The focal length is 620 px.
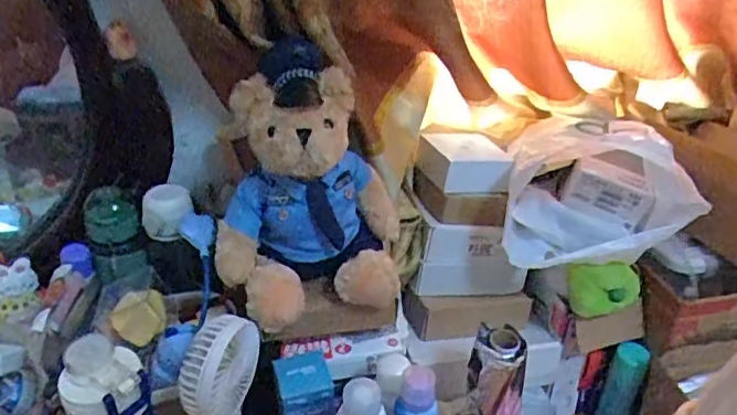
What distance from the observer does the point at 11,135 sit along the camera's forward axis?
3.761ft

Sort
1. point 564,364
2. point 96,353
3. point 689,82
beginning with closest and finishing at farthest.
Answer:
point 96,353, point 564,364, point 689,82

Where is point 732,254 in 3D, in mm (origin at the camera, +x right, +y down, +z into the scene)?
(489, 63, 829)

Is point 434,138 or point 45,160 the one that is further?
point 45,160

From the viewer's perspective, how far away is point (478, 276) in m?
0.84

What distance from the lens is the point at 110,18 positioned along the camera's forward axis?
71.3 centimetres

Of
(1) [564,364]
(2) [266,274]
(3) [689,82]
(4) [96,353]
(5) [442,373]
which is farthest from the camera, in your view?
(3) [689,82]

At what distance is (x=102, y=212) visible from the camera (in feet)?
2.42

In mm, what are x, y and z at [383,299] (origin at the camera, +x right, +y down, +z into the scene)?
(16, 99, 664)

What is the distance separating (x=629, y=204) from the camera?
78.7 cm

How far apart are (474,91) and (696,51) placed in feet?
1.36

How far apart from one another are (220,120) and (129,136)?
0.12 metres

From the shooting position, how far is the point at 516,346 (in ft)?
2.19

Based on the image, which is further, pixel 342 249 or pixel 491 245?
pixel 491 245

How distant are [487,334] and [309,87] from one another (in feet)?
1.09

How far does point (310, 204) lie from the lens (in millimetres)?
638

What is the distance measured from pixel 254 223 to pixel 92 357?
0.668 ft

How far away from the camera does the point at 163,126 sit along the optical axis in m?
0.79

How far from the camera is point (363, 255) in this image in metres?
0.65

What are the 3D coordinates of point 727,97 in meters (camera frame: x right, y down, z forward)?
(0.578, -0.177, 0.993)

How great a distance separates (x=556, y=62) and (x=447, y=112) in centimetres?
18.4

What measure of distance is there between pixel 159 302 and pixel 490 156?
446mm

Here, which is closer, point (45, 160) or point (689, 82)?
point (689, 82)
